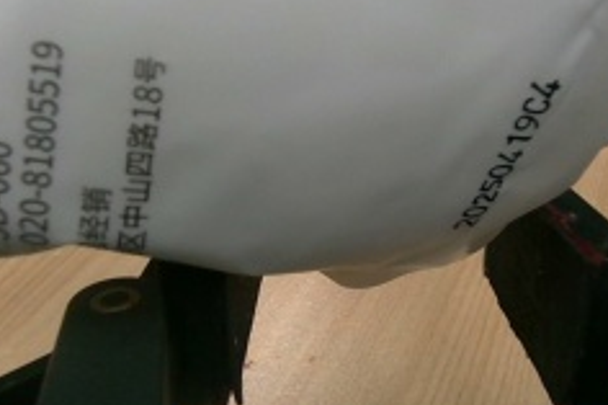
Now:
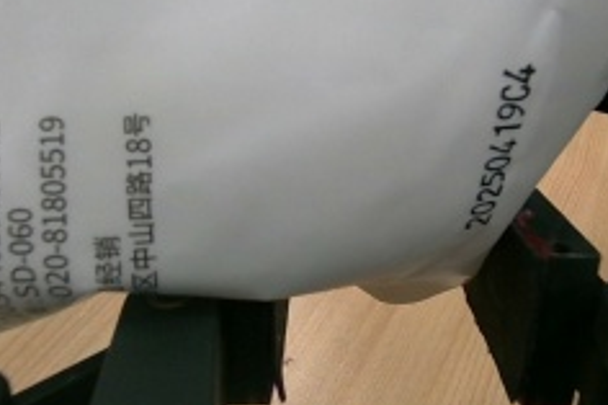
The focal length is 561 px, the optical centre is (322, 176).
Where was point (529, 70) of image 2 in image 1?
moved
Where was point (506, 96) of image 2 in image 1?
moved
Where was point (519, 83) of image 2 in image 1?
moved
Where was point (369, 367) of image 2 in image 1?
[347, 333]
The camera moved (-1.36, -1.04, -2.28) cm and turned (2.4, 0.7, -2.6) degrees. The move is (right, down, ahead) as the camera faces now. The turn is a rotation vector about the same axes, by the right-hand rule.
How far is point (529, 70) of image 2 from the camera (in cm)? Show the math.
Match in image 1: it moved, so can't triangulate
Estimated depth ~ 6.0 cm
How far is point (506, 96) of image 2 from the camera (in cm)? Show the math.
Match in image 1: it moved, so can't triangulate
Estimated depth ~ 6.0 cm
